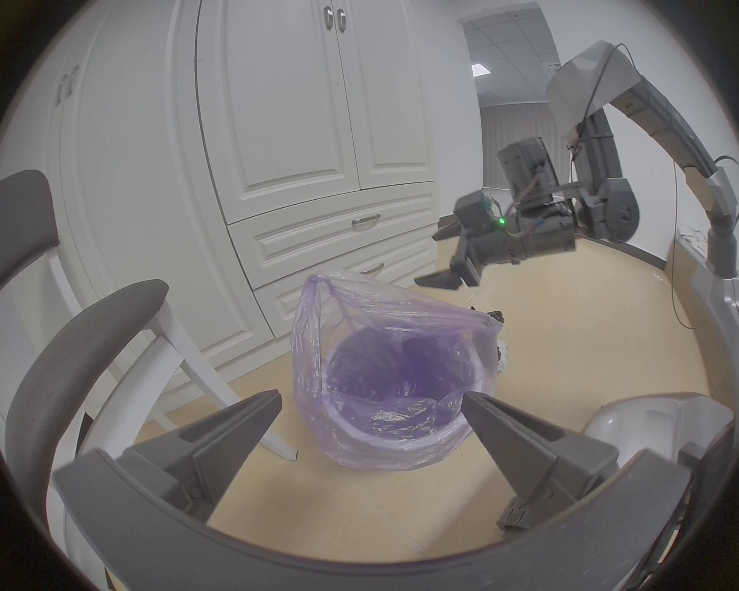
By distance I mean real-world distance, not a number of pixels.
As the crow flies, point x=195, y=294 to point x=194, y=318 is 68 mm.
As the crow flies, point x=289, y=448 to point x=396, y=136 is 945 mm.
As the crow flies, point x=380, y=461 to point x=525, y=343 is 590 mm.
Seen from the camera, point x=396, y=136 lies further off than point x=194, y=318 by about 151 mm.
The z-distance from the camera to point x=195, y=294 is 408 mm.
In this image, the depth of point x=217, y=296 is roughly 446 mm.
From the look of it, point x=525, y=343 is 522 mm from the camera.
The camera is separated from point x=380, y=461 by 186 mm.
